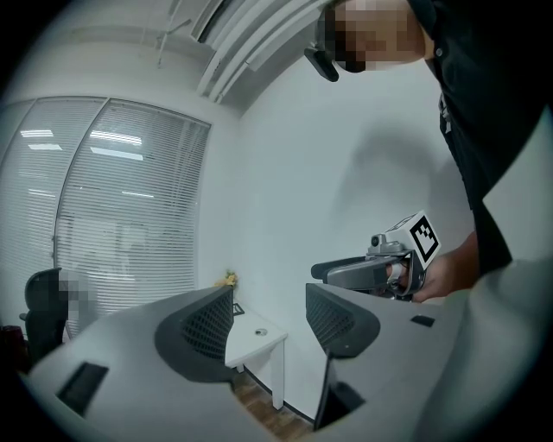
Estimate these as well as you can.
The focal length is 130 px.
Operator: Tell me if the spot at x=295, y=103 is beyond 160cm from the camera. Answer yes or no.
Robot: no
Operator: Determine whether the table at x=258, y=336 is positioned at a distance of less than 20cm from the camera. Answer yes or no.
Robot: no
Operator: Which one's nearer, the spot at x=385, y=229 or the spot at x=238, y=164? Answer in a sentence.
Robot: Of the spot at x=238, y=164 and the spot at x=385, y=229, the one nearer the lens is the spot at x=385, y=229.
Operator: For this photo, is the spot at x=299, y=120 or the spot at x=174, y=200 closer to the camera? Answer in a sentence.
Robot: The spot at x=299, y=120 and the spot at x=174, y=200 differ in depth, and the closer of them is the spot at x=299, y=120.
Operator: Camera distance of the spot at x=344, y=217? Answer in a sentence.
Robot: The depth of the spot at x=344, y=217 is 44.4cm.
